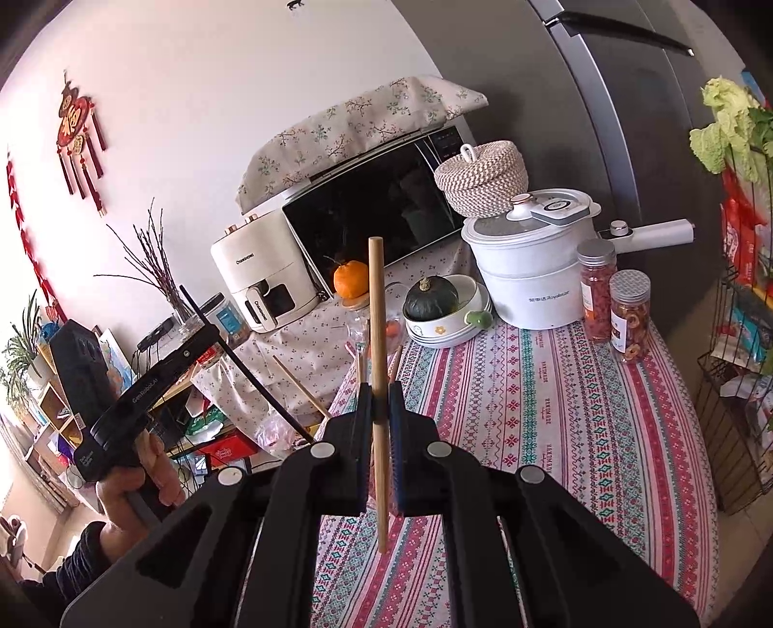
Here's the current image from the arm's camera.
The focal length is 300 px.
how far is the dark green squash near (433, 297) from the white electric pot near (524, 256) in real life
Report lengths in centimeters. Number only.
18.8
Is the dark green squash's width under 20 centimetres? Yes or no?
yes
Could you estimate how far the dark green squash is from the camera, in centimeters? Number only.
51.9
